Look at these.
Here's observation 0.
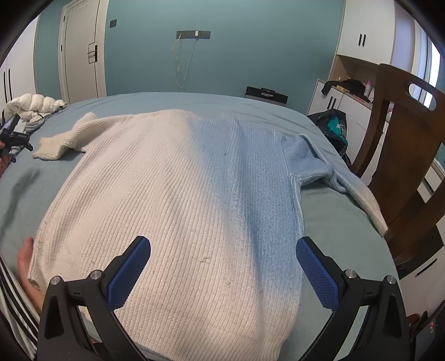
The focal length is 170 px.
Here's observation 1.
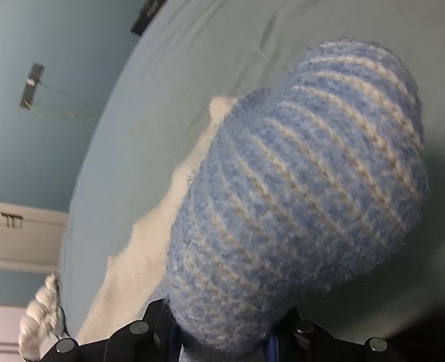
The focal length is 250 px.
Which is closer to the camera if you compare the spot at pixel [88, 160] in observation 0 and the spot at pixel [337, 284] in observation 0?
the spot at pixel [337, 284] in observation 0
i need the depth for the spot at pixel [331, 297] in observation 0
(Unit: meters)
0.060 m
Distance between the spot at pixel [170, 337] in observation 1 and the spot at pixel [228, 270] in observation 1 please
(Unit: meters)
0.036 m
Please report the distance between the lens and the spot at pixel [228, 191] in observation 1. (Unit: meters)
0.070 m
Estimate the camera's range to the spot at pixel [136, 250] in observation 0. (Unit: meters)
0.089 m
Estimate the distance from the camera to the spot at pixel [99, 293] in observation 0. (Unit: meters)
0.049 m
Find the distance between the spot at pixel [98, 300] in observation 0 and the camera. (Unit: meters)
0.045 m
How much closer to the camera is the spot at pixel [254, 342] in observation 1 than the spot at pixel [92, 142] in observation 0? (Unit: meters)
0.288 m
